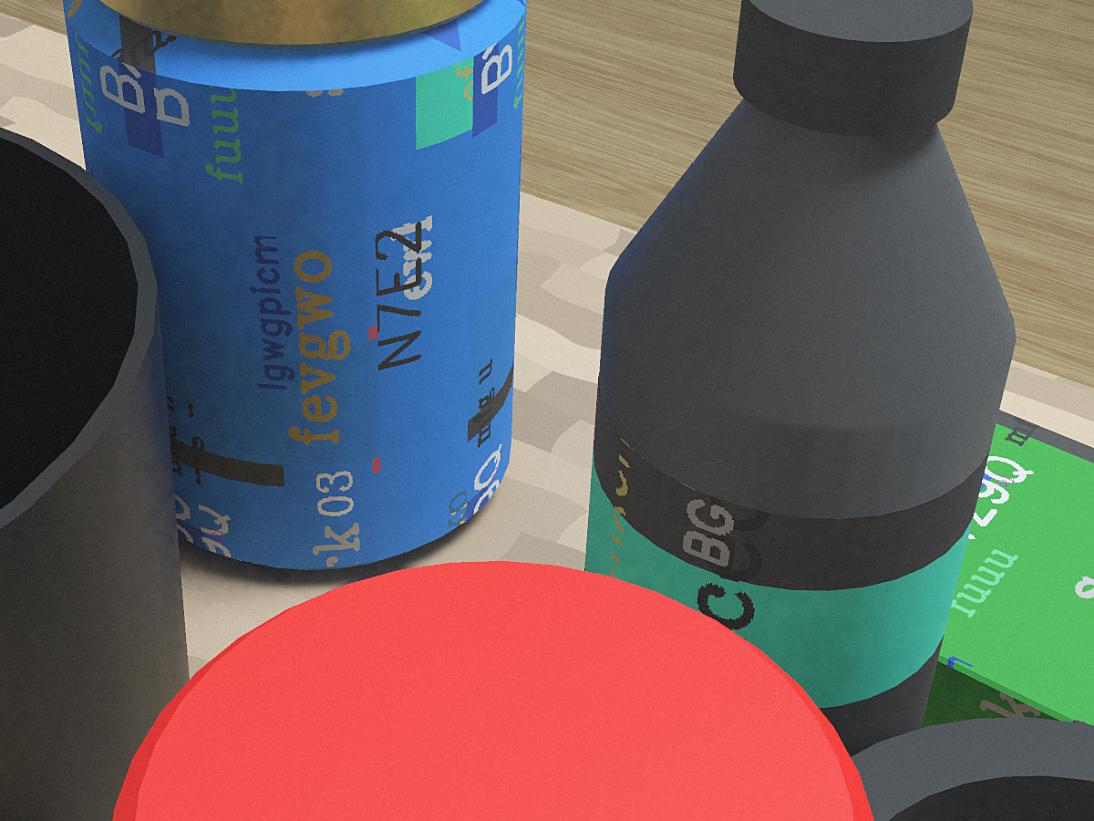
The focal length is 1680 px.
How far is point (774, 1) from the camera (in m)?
0.22
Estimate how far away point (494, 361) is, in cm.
35.3
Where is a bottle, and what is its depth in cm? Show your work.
Position in the image: (810, 362)
Opposite edges: (604, 304), (1001, 400)
Size in pixels = √((1001 - 604)² + (400 - 304)²) = 408 px
Real size ≈ 5.8 cm
Depth = focal length · real size / size in pixels = 1680 · 5.8 / 408 = 23.9 cm
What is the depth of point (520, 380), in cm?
42.1
